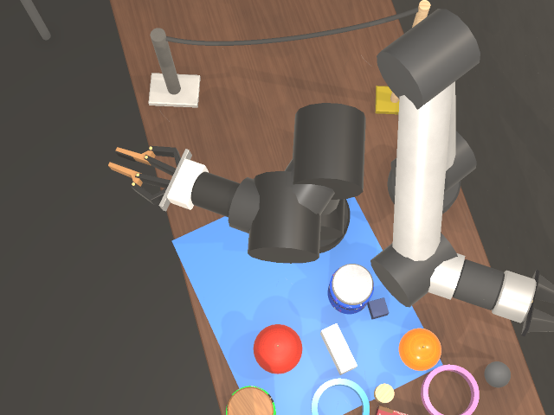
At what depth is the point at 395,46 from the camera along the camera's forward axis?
113.4cm

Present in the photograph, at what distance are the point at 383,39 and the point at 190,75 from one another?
1.210 feet

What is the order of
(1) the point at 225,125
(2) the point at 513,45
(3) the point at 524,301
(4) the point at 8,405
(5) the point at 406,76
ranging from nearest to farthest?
1. (5) the point at 406,76
2. (3) the point at 524,301
3. (1) the point at 225,125
4. (2) the point at 513,45
5. (4) the point at 8,405

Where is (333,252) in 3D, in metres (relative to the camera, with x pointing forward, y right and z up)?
(1.485, 0.100, -0.078)

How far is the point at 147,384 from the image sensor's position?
235.3 cm

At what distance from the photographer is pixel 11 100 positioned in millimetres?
2588

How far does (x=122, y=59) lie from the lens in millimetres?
2623

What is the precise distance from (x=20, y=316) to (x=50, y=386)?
0.722ft

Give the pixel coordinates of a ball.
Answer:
(497,374)

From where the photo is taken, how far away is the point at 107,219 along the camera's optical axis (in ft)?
8.147

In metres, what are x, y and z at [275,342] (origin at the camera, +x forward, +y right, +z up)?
(1.368, -0.002, -0.219)

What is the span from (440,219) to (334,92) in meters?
0.398

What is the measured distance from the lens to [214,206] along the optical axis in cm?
117.9

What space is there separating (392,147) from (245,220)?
478mm

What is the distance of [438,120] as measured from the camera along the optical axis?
3.865ft

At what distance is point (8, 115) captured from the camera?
8.447 feet

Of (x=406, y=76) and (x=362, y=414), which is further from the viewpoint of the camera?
(x=362, y=414)

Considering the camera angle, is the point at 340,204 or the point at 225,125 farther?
the point at 225,125
